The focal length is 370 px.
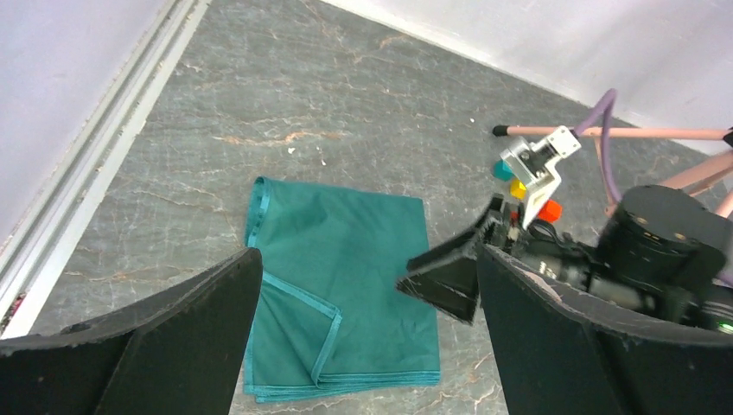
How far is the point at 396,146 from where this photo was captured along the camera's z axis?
575 millimetres

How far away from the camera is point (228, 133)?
0.50 m

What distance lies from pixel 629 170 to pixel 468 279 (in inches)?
23.80

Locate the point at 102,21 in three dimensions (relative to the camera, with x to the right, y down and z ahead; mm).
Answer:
(-333, -232, 456)

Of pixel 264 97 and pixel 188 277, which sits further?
pixel 264 97

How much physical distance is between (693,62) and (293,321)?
0.84 meters

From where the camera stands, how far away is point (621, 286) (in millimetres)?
277

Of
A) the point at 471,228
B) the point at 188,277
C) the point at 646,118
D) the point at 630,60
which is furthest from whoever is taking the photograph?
the point at 646,118

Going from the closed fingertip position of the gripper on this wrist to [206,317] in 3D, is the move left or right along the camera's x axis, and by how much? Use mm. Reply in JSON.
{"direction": "left", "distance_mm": 42}

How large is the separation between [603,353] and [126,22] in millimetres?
633

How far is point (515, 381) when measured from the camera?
4.32 inches

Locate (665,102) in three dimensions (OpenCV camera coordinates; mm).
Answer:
(606, -220, 765)

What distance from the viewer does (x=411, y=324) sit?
46.8 cm

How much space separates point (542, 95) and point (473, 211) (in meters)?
0.34

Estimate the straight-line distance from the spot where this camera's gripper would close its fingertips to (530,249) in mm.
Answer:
206

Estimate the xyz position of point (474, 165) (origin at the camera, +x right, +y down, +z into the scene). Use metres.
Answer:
(0.166, -0.071, 0.610)

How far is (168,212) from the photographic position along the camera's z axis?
17.10 inches

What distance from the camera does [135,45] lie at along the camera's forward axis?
51.8 cm

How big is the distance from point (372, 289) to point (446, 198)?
0.19 meters

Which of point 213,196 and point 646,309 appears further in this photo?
point 213,196

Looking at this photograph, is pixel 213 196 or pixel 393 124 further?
pixel 393 124

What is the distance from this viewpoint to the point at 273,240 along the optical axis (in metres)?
0.46

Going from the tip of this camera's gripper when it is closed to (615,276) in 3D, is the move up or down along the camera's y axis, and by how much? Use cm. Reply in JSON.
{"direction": "down", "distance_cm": 3.2}

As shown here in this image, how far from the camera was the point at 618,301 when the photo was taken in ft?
0.92

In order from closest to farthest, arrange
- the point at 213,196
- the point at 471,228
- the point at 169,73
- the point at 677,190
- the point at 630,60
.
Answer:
1. the point at 677,190
2. the point at 471,228
3. the point at 213,196
4. the point at 169,73
5. the point at 630,60

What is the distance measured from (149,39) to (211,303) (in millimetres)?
572

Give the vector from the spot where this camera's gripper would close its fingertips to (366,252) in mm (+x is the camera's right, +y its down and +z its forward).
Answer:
(-6, 38, 340)
